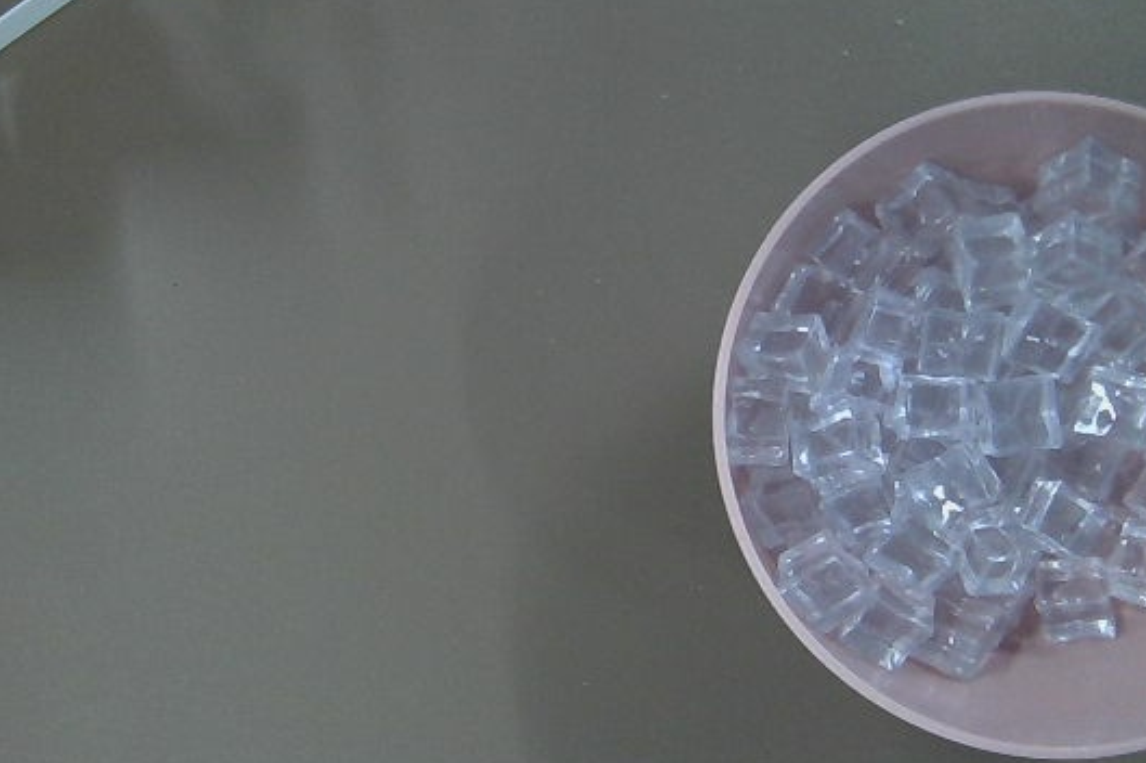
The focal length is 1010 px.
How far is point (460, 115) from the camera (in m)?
0.41
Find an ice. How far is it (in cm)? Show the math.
Location: (1073, 605)
Edges: (1069, 559), (1077, 641)
Size in the image = √((1077 − 1069)² + (641 − 559)²) = 82 px
True size ≈ 3.0 cm
Depth = focal length × true size / size in the image = 1010 × 3.0 / 82 = 37.0 cm
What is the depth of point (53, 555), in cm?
40.2
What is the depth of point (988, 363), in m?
0.33
